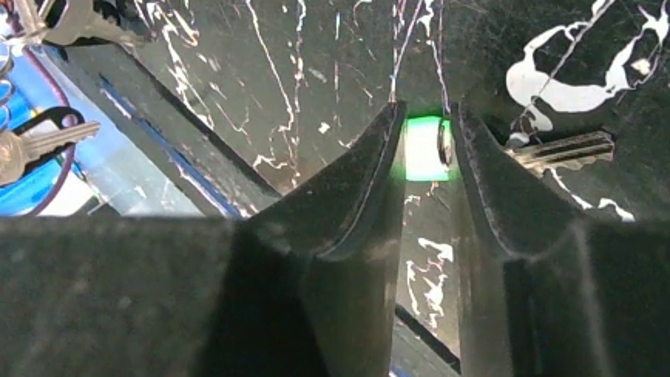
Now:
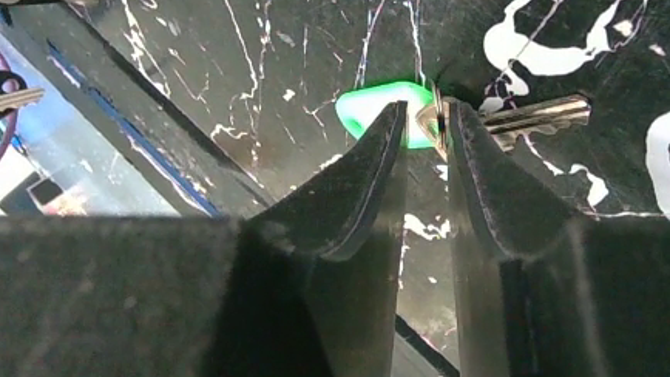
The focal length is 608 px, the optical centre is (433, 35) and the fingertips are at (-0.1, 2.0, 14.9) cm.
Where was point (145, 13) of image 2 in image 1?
[187, 50]
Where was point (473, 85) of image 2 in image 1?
[498, 121]
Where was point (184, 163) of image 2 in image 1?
[230, 190]
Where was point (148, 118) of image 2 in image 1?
[195, 147]
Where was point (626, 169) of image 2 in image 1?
[653, 204]
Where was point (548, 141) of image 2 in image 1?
[575, 176]
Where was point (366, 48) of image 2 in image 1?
[394, 84]
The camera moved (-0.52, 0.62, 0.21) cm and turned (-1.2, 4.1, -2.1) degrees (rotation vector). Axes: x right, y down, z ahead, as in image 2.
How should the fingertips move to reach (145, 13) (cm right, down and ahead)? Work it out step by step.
Same point in image 1: (187, 50)
Lens distortion: small, but the parallax is too slight for a reliable depth
Estimated depth ≈ 26.0 cm
Right of the camera = (x - centre x) · depth / focal length = (145 - 433) · 26.0 / 608 = -12.3 cm
Down from the camera = (y - centre y) · depth / focal length = (13 - 35) · 26.0 / 608 = -0.9 cm
From the fingertips = (right, down, depth) - fingertips = (-12.3, -0.9, 26.0) - (-0.1, 2.0, 14.9) = (-12.2, -2.9, 11.1) cm
Is that point where the fingertips would close? no
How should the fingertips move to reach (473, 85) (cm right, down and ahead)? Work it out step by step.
Same point in image 1: (498, 121)
Lens distortion: small
Without the rotation = (498, 121) rotated by (1.2, -4.1, 2.1) degrees = (451, 109)
Shift in y = 109 - 85 = 24 px
Pixels from centre = 109 - 35 = 74 px
Depth = (focal length · move down - pixels from centre · move ahead) / shift = (608 · 0.62 - 74 · 0.21) / 24 = (376.96 - 15.54) / 24 = 361.42 / 24 = 15.1 cm
Right of the camera = (x - centre x) · depth / focal length = (473 - 433) · 15.1 / 608 = 1.0 cm
Down from the camera = (y - centre y) · depth / focal length = (85 - 35) · 15.1 / 608 = 1.2 cm
From the fingertips = (right, down, depth) - fingertips = (1.0, 1.2, 15.1) - (-0.1, 2.0, 14.9) = (1.1, -0.8, 0.2) cm
Is that point where the fingertips would close? maybe
